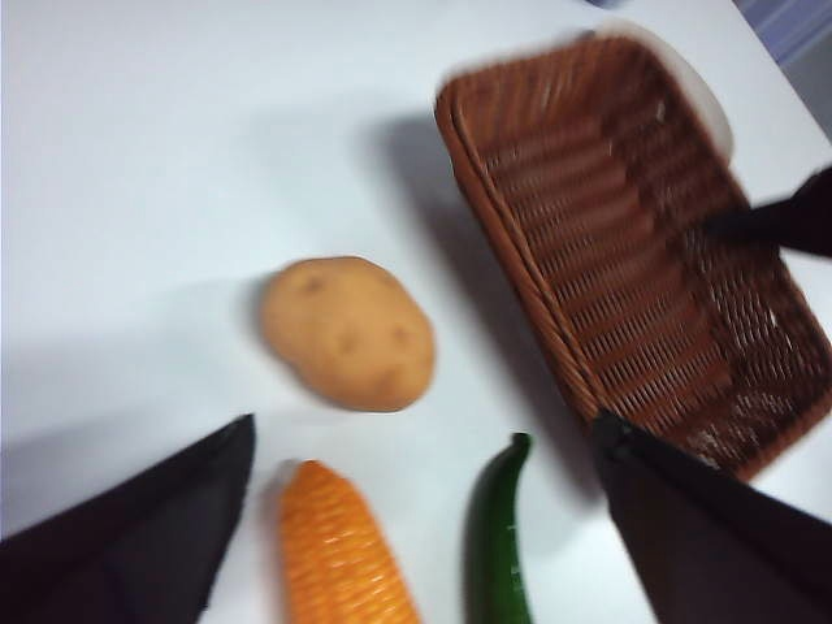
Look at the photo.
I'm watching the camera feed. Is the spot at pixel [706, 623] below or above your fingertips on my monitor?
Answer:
below
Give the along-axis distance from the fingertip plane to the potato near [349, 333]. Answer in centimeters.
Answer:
around 13.0 centimetres
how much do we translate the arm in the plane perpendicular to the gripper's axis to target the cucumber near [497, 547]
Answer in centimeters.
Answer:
3.4 centimetres right, 13.3 centimetres down
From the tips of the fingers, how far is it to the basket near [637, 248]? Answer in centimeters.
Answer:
around 33.1 centimetres
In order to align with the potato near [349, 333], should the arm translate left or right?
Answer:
left
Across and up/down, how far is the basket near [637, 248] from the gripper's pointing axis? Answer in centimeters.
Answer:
15.0 centimetres right, 3.3 centimetres down
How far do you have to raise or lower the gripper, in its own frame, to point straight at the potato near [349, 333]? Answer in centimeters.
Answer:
3.0 centimetres down
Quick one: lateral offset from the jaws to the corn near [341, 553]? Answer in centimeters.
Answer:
3.3 centimetres left
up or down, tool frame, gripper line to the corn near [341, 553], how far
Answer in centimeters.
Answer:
9.5 centimetres down
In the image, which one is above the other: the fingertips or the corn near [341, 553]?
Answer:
the fingertips
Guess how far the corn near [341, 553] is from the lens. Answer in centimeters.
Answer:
around 22.8 centimetres
